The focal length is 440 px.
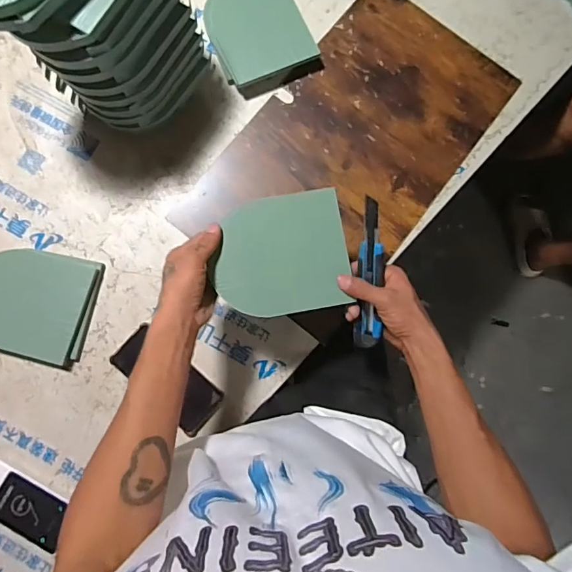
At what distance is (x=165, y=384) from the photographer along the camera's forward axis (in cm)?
47.6

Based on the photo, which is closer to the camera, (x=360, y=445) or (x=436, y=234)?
(x=360, y=445)

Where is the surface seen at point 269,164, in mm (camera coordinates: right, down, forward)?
(-27, -202, 713)

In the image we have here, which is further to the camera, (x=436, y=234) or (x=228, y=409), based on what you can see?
(x=436, y=234)

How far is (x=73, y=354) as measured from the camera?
0.675m

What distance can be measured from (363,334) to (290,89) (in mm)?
431

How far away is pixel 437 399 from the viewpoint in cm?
51.6

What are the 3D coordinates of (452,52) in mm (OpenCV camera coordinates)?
(297, -417, 749)

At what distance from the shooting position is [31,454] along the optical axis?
2.189 feet

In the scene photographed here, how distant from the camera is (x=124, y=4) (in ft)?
1.555

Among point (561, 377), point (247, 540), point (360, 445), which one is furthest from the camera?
point (561, 377)

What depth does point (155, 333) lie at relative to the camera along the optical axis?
479 mm

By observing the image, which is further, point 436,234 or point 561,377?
point 561,377

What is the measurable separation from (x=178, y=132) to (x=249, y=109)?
0.408ft

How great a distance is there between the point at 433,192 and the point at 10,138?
70.2 cm

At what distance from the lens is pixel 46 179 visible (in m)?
0.697

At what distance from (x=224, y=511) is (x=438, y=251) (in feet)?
4.187

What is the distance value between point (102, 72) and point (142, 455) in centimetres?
43.8

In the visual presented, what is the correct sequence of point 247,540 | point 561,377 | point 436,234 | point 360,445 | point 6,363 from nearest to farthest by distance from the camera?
point 247,540 < point 360,445 < point 6,363 < point 436,234 < point 561,377

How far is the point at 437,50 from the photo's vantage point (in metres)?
0.748

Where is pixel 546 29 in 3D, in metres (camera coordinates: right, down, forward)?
(0.483, -0.476, 0.775)

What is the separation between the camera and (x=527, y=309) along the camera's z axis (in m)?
1.729

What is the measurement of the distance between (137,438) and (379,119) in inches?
23.54
